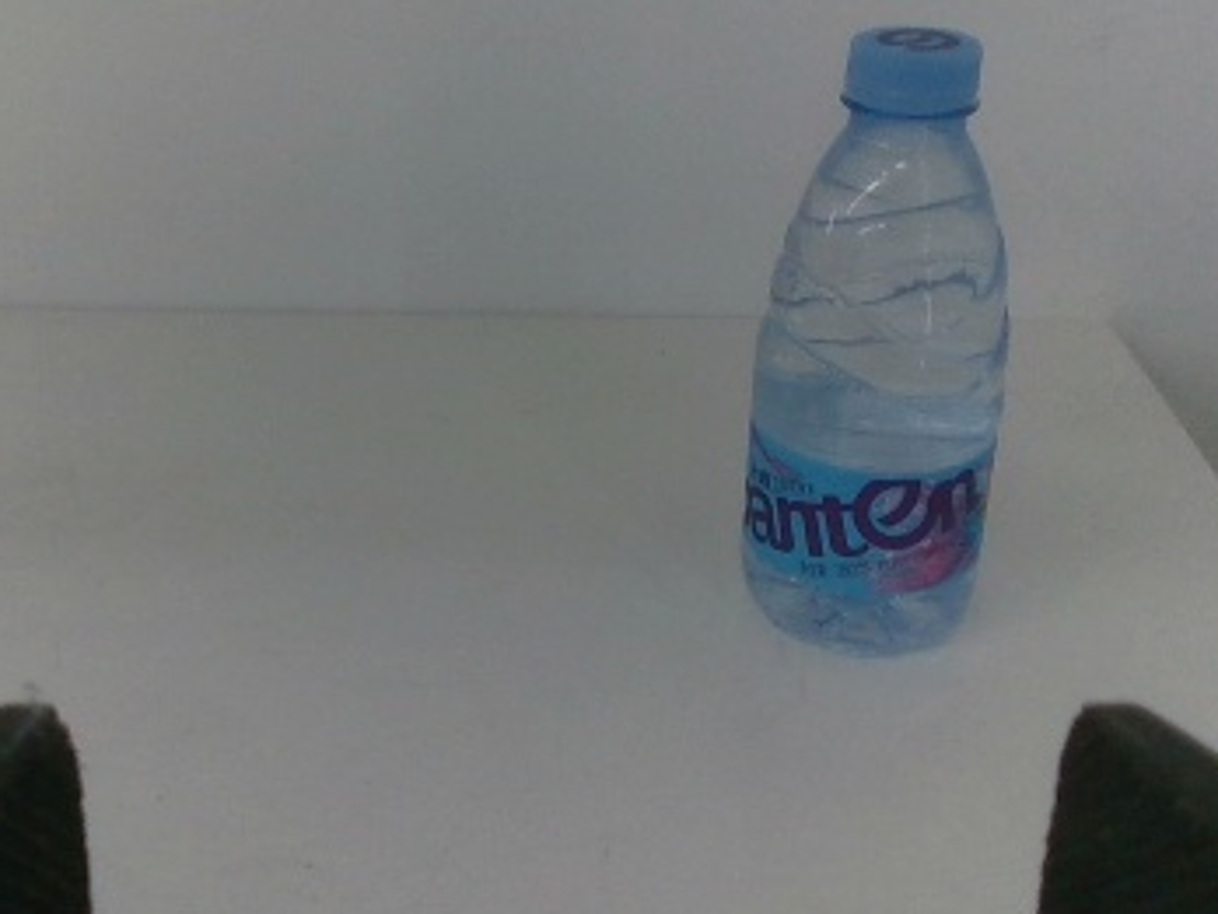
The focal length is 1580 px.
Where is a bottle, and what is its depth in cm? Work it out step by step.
Location: (883, 337)
Edges: (857, 653), (905, 28)
Size in pixels = sqrt((905 - 857)^2 + (653 - 28)^2) = 627 px
Physical size ≈ 16.9 cm
Distance from the camera = focal length * physical size / size in pixels = 1580 * 16.9 / 627 = 42.6 cm
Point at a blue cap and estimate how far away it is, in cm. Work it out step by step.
Location: (915, 64)
Edges: (848, 73), (978, 73)
Size in pixels = 978 - 848 = 130 px
Physical size ≈ 3.0 cm
Distance from the camera = focal length * physical size / size in pixels = 1580 * 3.0 / 130 = 36.5 cm
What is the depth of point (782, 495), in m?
0.43
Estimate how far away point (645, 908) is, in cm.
36.7
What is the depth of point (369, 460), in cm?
54.9
